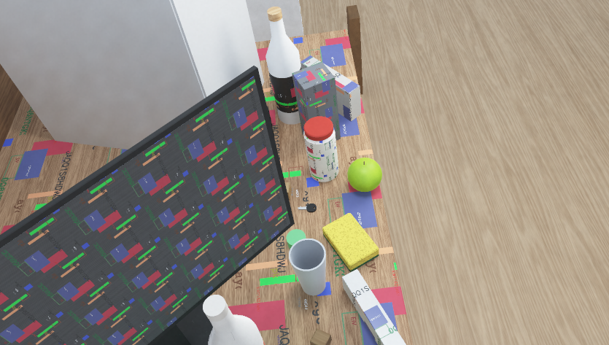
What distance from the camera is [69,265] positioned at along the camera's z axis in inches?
24.59

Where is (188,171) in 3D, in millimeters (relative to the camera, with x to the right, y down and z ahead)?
(-153, -2, 683)

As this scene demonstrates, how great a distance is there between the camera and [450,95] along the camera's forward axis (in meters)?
2.487

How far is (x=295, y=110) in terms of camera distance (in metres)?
1.257

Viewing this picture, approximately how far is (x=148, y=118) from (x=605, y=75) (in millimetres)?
2214

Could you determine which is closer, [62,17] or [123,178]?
[123,178]

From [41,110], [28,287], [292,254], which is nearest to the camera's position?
[28,287]

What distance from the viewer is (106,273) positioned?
675 millimetres

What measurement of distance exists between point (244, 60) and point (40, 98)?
49.1 cm

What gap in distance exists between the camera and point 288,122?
128.8 cm

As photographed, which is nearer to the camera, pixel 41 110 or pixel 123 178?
pixel 123 178

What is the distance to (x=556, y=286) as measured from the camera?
5.980 feet

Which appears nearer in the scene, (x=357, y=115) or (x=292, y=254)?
(x=292, y=254)

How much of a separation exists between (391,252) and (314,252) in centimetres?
16.9

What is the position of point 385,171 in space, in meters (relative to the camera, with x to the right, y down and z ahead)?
(0.351, -0.006, 2.241)

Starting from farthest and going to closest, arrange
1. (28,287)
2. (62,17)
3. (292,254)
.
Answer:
1. (62,17)
2. (292,254)
3. (28,287)

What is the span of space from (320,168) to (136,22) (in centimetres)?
46.8

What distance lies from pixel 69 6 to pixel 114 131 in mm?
354

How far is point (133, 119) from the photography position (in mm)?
1202

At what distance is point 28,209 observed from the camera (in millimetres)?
1215

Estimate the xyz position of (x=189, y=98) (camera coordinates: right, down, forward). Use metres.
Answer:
(-0.243, -0.157, 1.093)

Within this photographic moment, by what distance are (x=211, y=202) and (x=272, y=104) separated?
638 mm

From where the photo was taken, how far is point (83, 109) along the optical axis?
121.7cm
